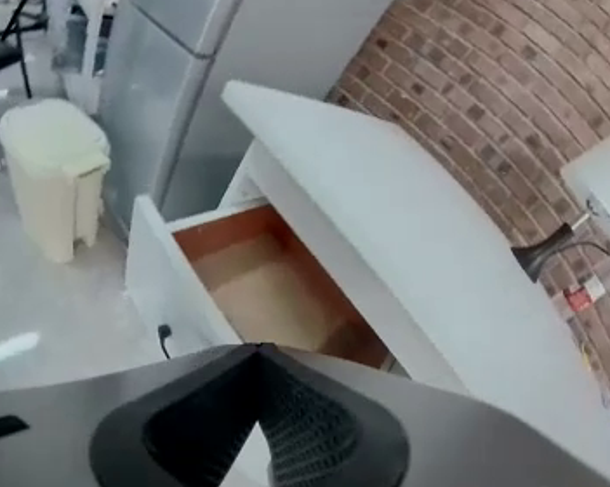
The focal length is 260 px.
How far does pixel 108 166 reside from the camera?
19.60 inches

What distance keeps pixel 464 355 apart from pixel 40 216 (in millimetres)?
837

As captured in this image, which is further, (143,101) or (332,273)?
(143,101)

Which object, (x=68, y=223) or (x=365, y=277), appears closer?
(x=365, y=277)

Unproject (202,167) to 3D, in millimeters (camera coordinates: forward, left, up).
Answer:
(659, 278, 206)

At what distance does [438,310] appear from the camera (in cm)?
18.1

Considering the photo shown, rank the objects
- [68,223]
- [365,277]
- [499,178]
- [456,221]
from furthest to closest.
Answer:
1. [499,178]
2. [68,223]
3. [456,221]
4. [365,277]

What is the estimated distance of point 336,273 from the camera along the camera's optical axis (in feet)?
0.854

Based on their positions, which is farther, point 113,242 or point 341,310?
point 113,242

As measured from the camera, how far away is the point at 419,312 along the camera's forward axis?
169 mm

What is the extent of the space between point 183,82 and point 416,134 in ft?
2.188

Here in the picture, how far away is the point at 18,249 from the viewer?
54.7cm

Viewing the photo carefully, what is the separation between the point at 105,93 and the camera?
1.994 ft

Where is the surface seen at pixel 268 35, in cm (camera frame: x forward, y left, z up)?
(43.9, 6.1, 42.5)

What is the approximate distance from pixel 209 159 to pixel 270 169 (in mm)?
462

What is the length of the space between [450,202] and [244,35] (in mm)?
481

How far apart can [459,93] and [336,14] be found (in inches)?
16.01

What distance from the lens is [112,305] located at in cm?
67.0

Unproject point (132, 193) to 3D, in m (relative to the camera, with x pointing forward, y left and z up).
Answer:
(0.661, 0.506, 0.140)

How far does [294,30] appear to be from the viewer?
18.47 inches

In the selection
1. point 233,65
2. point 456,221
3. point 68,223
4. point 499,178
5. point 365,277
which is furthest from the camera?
point 499,178

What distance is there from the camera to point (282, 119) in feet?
0.726

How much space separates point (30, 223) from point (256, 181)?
73.9 cm
